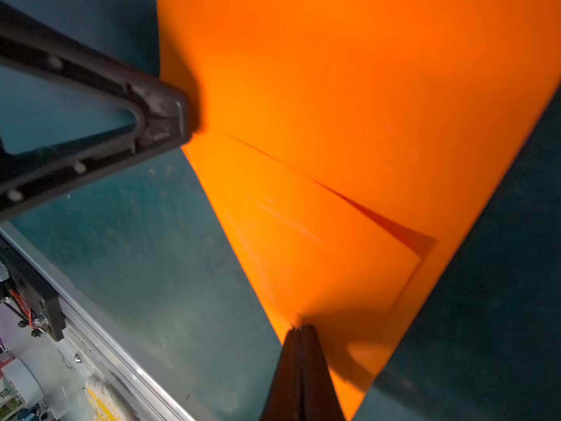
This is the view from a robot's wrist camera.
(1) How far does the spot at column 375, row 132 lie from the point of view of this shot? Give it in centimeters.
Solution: Around 5.8 cm
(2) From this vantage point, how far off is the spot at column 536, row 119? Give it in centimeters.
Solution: Around 4.4 cm
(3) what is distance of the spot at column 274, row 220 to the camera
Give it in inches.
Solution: Around 3.3 in
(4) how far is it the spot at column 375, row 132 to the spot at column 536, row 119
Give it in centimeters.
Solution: Around 2.8 cm
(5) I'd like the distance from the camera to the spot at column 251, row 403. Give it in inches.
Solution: Around 5.6 in
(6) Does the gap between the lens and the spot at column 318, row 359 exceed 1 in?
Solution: Yes
